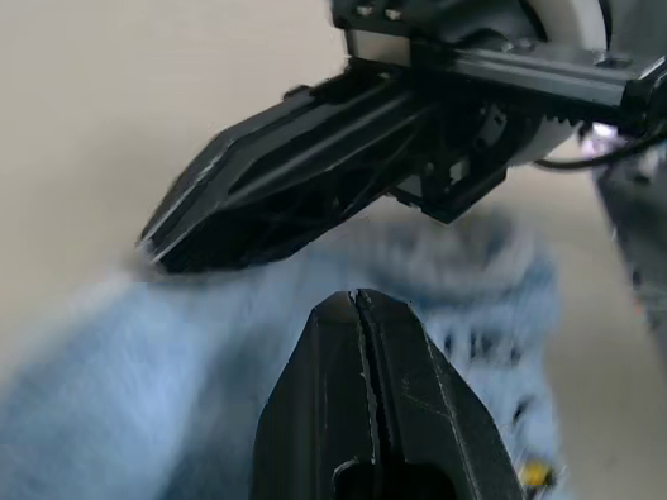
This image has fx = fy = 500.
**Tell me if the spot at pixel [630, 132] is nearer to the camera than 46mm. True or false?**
false

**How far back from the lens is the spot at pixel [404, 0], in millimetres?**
117mm

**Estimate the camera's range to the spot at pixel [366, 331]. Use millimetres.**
75mm

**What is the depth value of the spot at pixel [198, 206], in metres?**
0.104m

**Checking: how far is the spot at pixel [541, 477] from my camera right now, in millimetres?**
147mm

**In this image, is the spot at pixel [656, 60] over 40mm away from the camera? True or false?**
true

